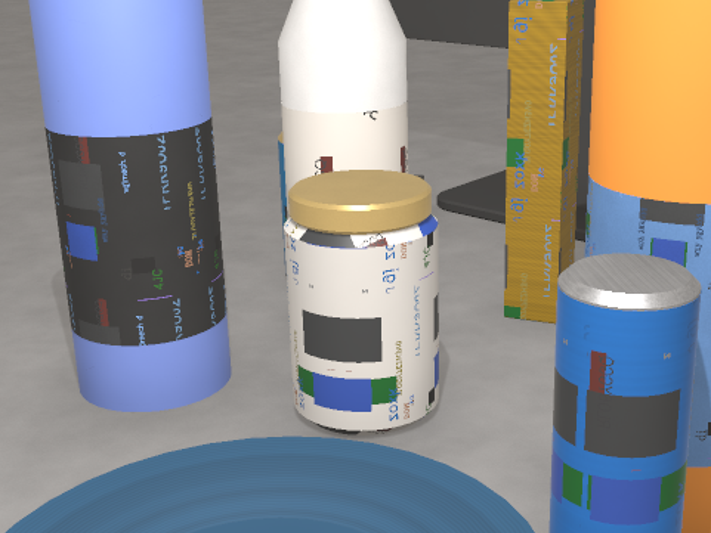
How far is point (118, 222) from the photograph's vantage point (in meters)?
0.567

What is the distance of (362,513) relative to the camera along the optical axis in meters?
0.485

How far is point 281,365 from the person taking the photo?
656 mm

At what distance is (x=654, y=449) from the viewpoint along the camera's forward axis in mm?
398

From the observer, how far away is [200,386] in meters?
0.612

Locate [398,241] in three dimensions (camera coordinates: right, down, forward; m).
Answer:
(0.021, -0.012, 0.532)

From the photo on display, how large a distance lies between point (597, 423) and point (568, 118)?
311 mm

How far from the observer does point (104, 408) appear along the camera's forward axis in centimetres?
61.0

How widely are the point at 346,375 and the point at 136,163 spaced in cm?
15.3

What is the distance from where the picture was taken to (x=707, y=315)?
0.425m

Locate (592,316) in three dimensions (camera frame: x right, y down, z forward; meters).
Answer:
(0.085, 0.018, 0.387)

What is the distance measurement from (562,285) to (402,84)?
267 mm

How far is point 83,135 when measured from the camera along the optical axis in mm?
554

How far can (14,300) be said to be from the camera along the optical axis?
77.6 cm

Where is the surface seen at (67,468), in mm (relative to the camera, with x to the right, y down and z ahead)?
(-144, 101, 548)
